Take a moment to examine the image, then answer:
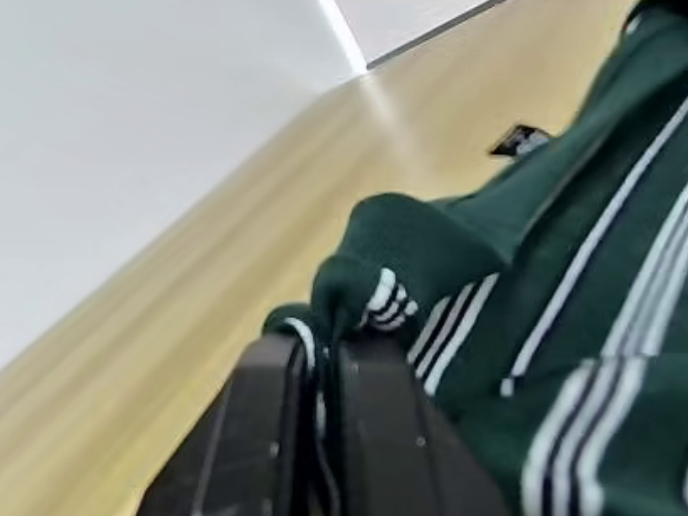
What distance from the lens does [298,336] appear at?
0.085 m

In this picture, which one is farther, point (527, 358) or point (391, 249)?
point (527, 358)

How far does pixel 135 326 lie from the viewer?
1.536 feet

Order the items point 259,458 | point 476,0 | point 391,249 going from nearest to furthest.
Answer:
point 259,458 < point 391,249 < point 476,0

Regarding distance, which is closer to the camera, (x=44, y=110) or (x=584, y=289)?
(x=584, y=289)

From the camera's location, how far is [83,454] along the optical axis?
0.327 meters

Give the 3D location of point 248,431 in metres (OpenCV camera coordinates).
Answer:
(-0.013, 0.023, 0.065)

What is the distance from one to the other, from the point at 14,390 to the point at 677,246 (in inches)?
22.24

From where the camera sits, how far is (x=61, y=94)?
0.614 metres

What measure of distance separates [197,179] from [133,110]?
0.411 ft

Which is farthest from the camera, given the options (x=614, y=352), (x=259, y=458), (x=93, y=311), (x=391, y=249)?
(x=93, y=311)

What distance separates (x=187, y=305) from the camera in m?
0.446

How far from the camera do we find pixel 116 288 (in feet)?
1.970

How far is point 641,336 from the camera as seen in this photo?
0.525ft

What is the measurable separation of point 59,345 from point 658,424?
1.850 ft

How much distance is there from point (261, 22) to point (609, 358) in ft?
2.709

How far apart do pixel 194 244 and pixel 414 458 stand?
55.4 centimetres

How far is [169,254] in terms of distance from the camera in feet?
1.980

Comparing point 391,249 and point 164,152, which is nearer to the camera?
point 391,249

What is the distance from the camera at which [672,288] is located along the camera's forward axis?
0.558 ft

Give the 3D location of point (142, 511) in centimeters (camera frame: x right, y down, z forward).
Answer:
(-2.3, 2.9, 5.6)

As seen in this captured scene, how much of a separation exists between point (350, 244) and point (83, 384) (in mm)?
408

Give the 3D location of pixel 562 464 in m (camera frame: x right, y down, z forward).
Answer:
(0.057, 0.054, 0.134)
